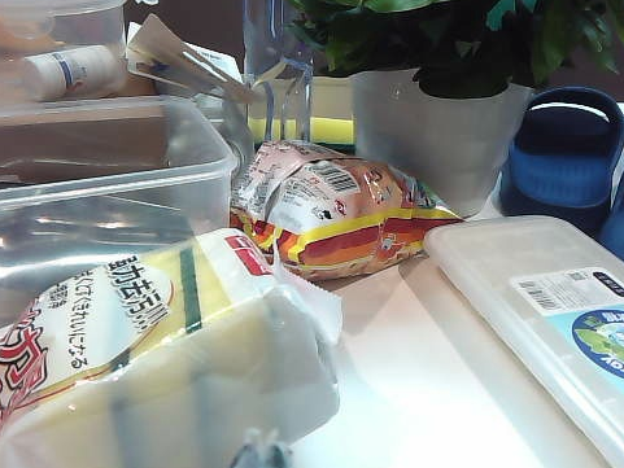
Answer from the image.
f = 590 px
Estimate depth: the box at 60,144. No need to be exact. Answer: roughly 43 cm
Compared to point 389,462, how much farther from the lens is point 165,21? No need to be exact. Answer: roughly 39 cm
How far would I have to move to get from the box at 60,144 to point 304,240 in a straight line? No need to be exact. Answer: roughly 21 cm
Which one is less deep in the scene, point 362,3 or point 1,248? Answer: point 1,248
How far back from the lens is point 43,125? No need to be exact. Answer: roughly 42 cm
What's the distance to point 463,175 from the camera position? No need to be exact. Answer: roughly 48 cm
